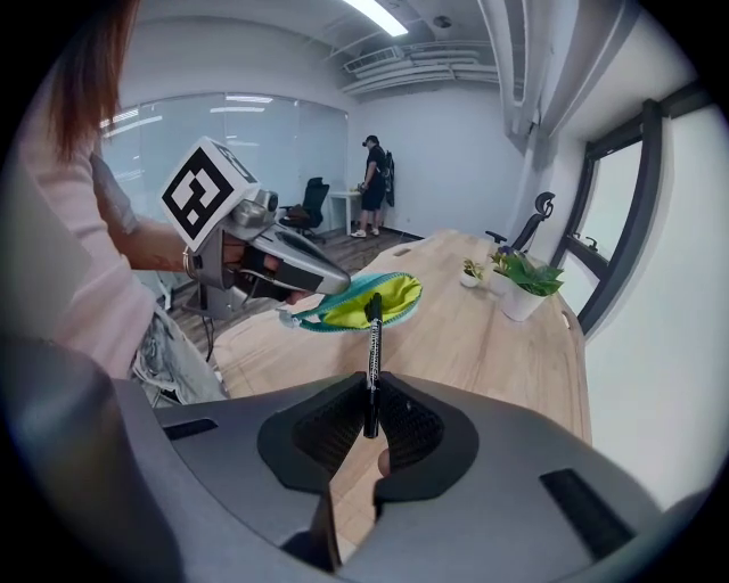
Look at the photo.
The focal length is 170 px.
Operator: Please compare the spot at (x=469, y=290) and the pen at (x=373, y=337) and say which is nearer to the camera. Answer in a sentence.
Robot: Looking at the spot at (x=469, y=290) and the pen at (x=373, y=337), the camera sits closer to the pen at (x=373, y=337).
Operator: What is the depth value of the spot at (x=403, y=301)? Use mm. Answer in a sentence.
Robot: Along the camera's viewing axis, the spot at (x=403, y=301) is 191 mm out.
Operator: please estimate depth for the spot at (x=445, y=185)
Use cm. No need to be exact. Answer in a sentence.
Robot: The estimated depth of the spot at (x=445, y=185) from the camera is 233 cm.
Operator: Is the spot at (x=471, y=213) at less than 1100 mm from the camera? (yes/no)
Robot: no
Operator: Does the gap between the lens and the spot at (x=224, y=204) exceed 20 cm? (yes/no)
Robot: no
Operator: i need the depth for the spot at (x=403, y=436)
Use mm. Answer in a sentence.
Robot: The range from the camera to the spot at (x=403, y=436) is 72 mm.
